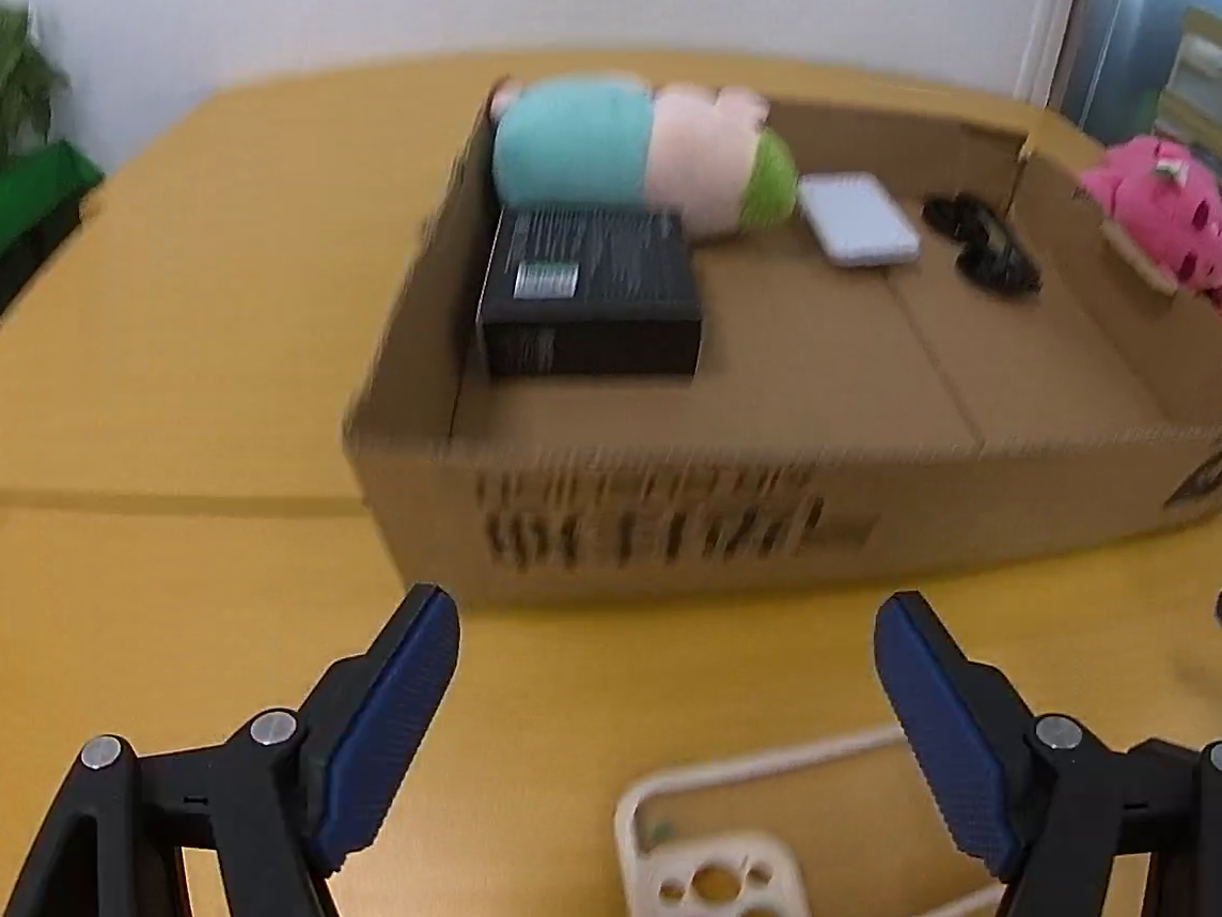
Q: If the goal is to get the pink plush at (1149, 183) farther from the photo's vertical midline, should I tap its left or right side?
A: left
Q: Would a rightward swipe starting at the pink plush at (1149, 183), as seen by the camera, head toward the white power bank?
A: no
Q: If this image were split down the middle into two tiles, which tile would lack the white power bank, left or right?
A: left
